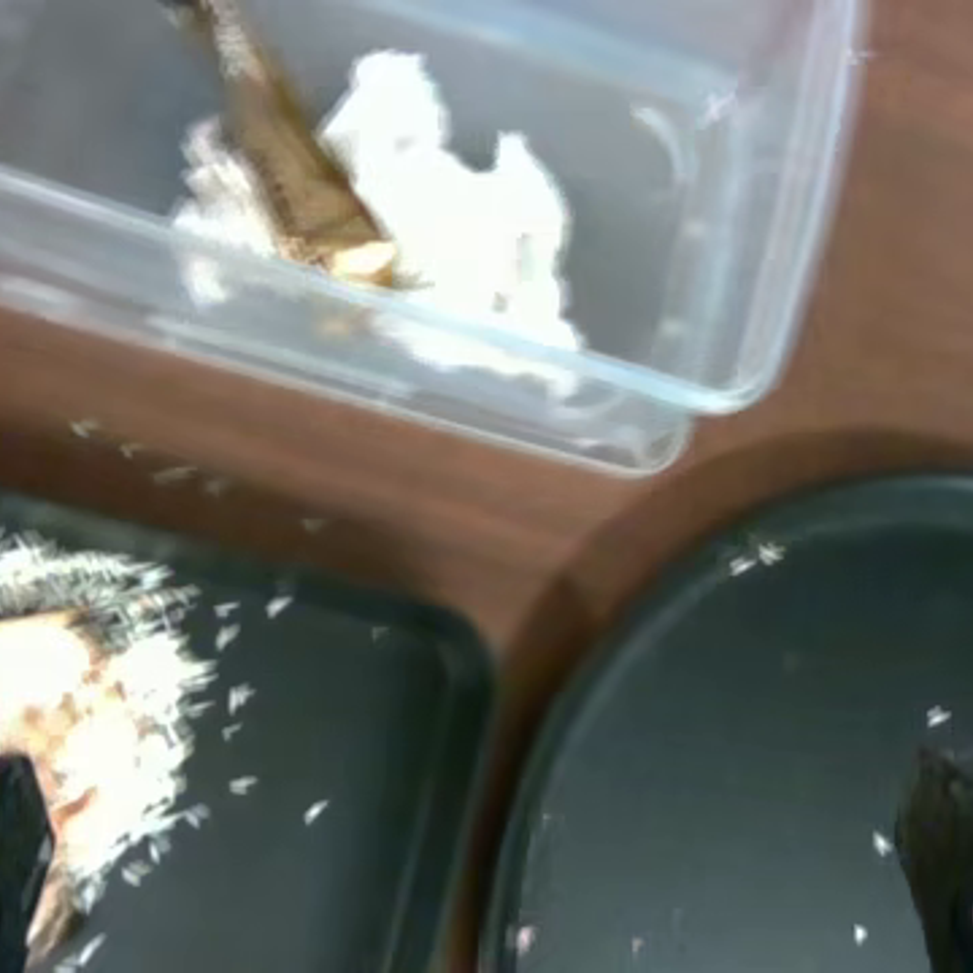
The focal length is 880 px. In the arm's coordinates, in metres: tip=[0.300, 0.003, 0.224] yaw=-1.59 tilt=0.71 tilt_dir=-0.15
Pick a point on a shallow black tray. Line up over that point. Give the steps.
Shallow black tray: pixel (401, 731)
Going straight down, the gripper lands at: (403, 734)
Offset right in the picture ≈ 0.000 m
Offset up in the picture ≈ 0.001 m
Picture right, in the arm's axes = (cos(yaw), sin(yaw)) = (cos(-1.59), sin(-1.59)) = (-0.019, -1.000)
Picture up, in the arm's axes = (-sin(yaw), cos(yaw)) = (1.000, -0.019)
Move = offset right * picture right + offset up * picture up = 0.000 * (-0.019, -1.000) + 0.001 * (1.000, -0.019) = (0.001, 0.000) m
New position = tip + move = (0.300, 0.003) + (0.001, 0.000) = (0.301, 0.003) m
Distance to move = sqrt(0.001^2 + 0.000^2) = 0.001 m
Lined up before the move (within 0.02 m)? 0.001 < 0.02, so yes
